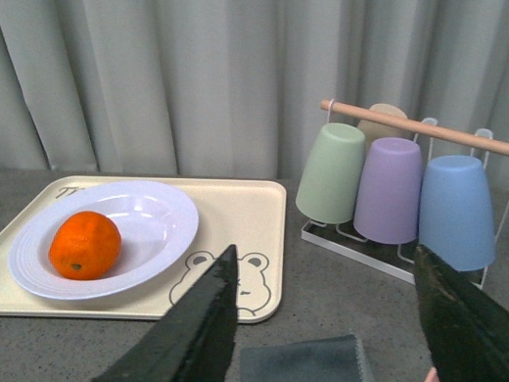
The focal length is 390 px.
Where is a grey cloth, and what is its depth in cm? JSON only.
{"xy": [324, 367], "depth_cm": 36.3}
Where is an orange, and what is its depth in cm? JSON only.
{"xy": [85, 248], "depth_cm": 42.9}
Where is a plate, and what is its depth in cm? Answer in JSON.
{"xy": [153, 214], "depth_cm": 57.5}
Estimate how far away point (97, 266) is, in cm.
44.0
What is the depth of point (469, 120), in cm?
61.7
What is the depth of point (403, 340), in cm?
40.4
